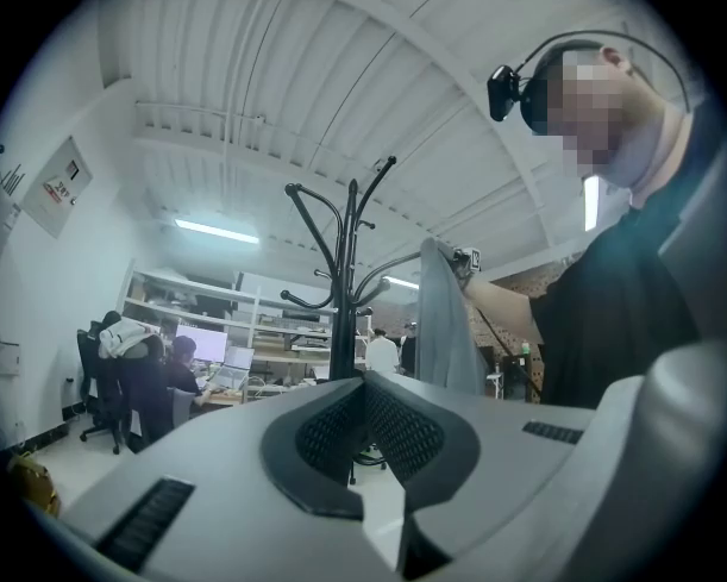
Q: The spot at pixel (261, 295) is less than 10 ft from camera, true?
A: yes
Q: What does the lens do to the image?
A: Strong fisheye distortion with dark corners
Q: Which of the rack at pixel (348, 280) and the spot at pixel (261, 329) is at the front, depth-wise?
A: the rack at pixel (348, 280)
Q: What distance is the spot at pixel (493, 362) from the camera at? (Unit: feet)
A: approximately 8.6 ft
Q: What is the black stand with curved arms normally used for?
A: It is normally used for hanging coats, hats and other clothing.
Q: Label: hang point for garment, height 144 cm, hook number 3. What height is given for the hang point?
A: 144 cm
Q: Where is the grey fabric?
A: The grey fabric is hanging next to the black pole, by the person's hand.
